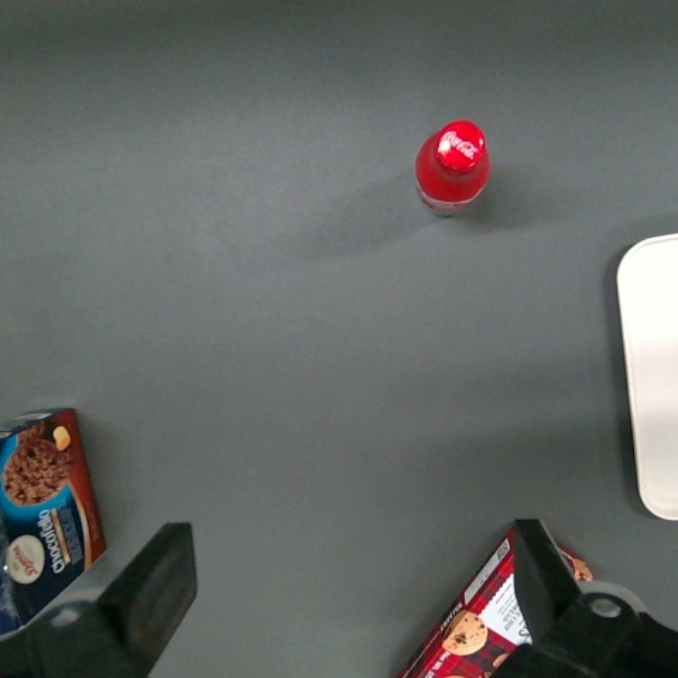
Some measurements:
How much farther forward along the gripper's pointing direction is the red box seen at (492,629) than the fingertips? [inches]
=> 12
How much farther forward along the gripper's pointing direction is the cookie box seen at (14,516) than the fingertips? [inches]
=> 11
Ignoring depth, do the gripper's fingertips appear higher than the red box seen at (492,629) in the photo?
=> yes
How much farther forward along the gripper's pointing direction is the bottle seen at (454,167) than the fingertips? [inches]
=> 8
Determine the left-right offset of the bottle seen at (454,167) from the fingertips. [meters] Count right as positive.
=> 0.05
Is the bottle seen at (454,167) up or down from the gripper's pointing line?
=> up
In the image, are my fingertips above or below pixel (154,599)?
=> above
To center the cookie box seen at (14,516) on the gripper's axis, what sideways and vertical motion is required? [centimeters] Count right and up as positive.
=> -30, -14
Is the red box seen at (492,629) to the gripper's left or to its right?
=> right
